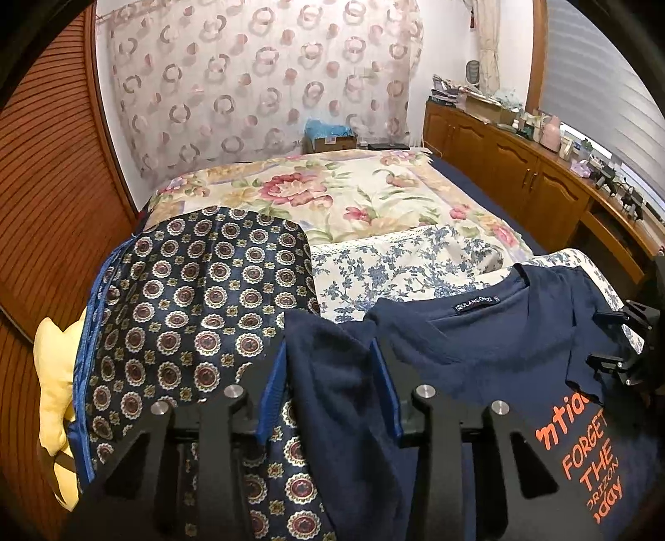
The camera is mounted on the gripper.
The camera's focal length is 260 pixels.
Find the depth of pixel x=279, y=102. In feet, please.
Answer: Roughly 4.7 ft from the viewpoint.
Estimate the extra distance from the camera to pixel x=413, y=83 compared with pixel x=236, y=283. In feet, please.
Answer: About 4.4 ft further away.
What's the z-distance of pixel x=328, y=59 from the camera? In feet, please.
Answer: Somewhere near 4.2 ft.
